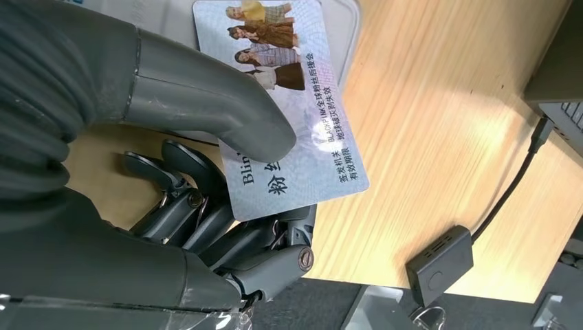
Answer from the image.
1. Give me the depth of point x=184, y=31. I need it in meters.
Roughly 0.166 meters.
